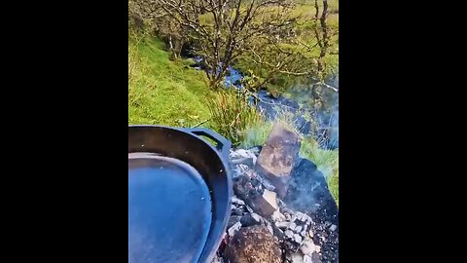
The estimated depth of the pan handle at pixel 213,136 from the camera is 1.48 metres.
